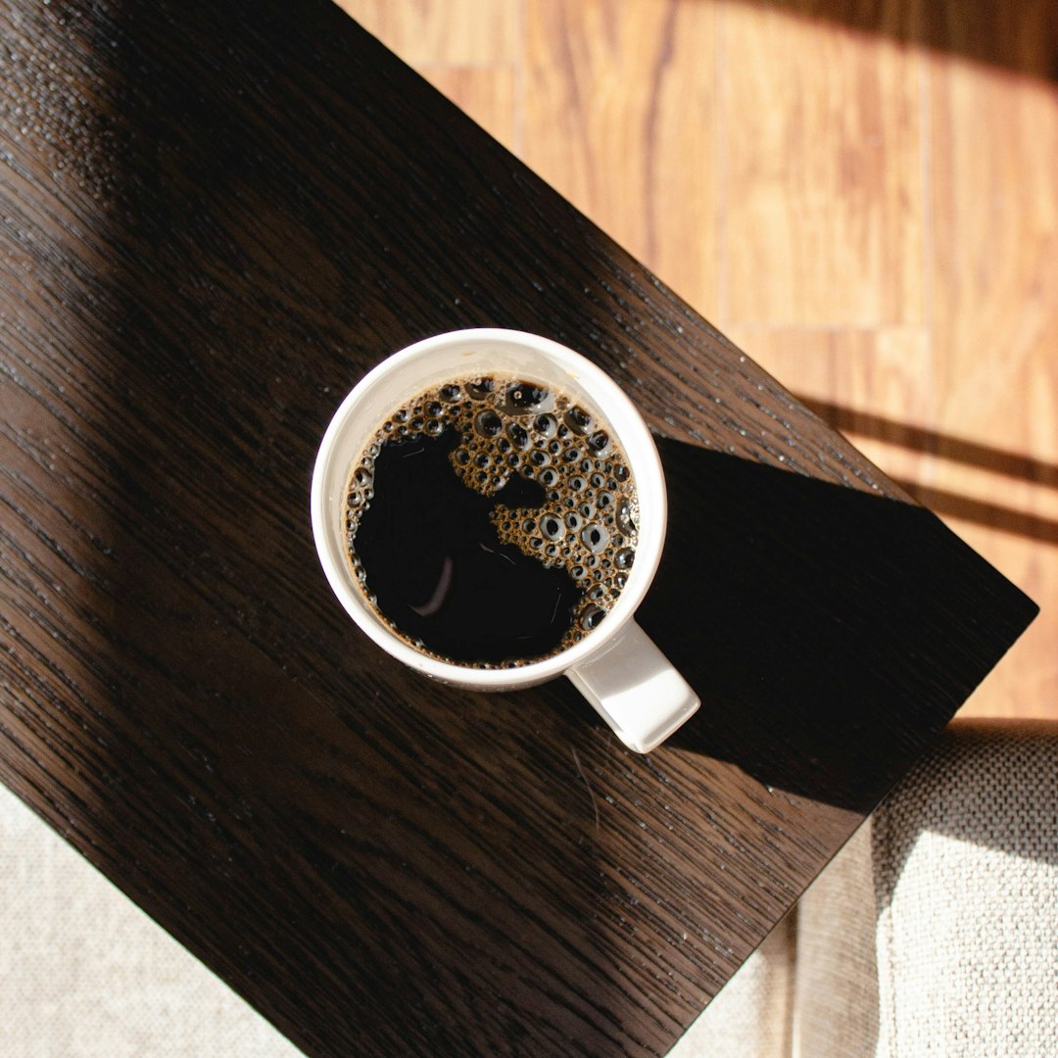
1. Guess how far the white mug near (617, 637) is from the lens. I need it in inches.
16.1 inches
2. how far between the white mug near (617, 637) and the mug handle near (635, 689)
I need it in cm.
1.5 centimetres
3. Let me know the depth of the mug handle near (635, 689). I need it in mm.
413 millimetres
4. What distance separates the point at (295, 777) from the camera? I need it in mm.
454 millimetres
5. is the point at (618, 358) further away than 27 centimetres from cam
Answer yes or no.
yes
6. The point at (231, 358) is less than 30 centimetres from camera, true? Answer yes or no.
no
